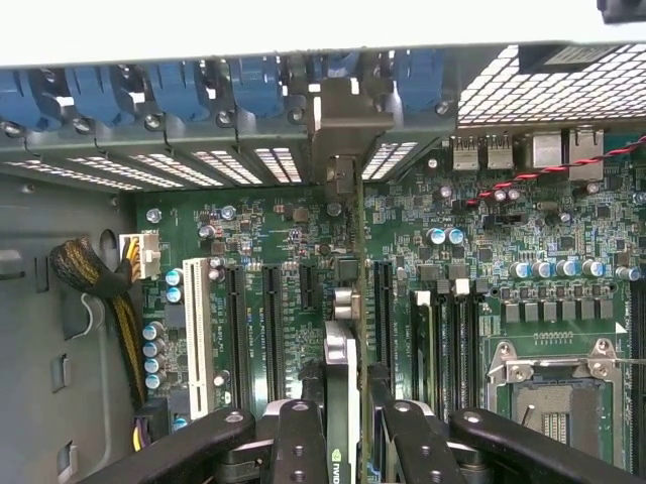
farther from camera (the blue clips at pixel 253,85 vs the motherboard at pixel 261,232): The motherboard
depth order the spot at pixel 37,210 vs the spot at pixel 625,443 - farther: The spot at pixel 625,443
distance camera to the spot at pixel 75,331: 175 millimetres
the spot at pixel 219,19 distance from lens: 71 millimetres
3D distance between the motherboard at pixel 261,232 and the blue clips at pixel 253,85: 129 millimetres
